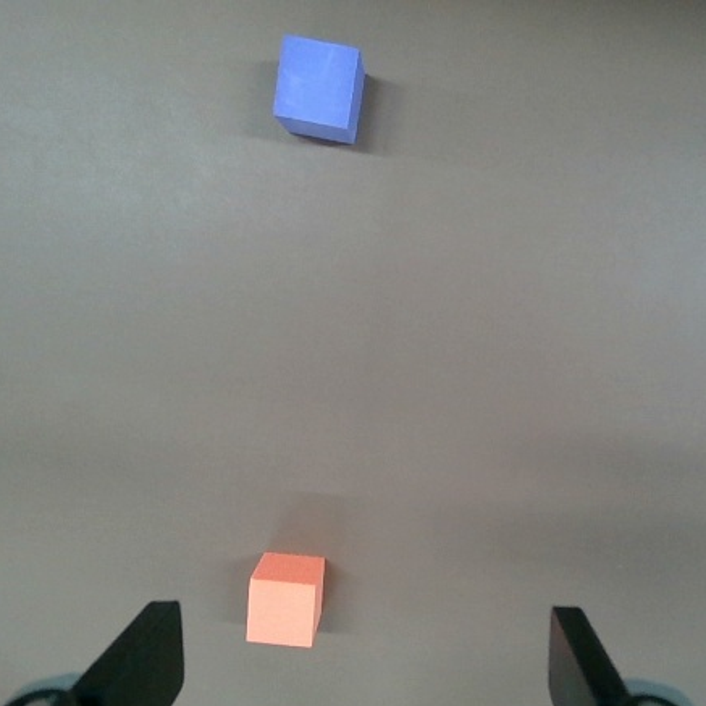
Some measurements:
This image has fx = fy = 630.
Determine the physical width of the orange block at <285, 593>. I need it in millimetres. Number only. 64
From this vantage point, how far off is the orange block at <285, 593>? I need it in millimetres. Number only. 569
